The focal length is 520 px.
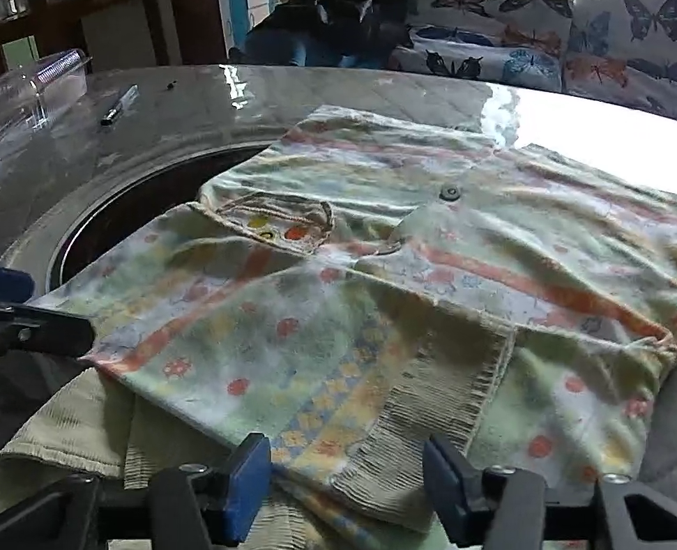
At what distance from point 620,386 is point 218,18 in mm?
3027

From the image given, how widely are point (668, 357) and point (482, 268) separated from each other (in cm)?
10.6

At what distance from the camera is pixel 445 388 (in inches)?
7.65

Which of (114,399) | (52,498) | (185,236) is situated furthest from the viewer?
(185,236)

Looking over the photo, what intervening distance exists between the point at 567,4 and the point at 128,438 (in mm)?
1875

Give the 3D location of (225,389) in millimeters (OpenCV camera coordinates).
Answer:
(-45, 45, 198)

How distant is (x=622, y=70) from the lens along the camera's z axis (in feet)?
4.797

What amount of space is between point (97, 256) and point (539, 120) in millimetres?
387

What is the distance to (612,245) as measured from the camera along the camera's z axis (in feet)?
0.895

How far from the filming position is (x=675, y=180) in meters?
0.346

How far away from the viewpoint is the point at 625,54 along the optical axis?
146.3 centimetres

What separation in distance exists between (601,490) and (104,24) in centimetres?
330.4

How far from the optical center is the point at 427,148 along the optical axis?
1.263ft

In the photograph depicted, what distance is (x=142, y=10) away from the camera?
8.155 ft

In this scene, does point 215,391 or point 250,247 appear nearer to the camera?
point 215,391

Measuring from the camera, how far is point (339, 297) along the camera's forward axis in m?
0.231

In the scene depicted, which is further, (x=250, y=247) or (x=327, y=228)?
(x=327, y=228)

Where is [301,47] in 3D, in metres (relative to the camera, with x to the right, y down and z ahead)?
(-0.111, -0.682, 1.447)

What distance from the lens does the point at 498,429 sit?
0.588ft

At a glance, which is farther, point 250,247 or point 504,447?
point 250,247

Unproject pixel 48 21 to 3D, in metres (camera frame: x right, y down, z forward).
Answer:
(-1.619, -1.464, 2.335)

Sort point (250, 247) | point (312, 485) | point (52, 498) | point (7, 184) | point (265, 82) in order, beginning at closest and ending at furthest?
1. point (52, 498)
2. point (312, 485)
3. point (250, 247)
4. point (7, 184)
5. point (265, 82)

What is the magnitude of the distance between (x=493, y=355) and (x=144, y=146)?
0.383m
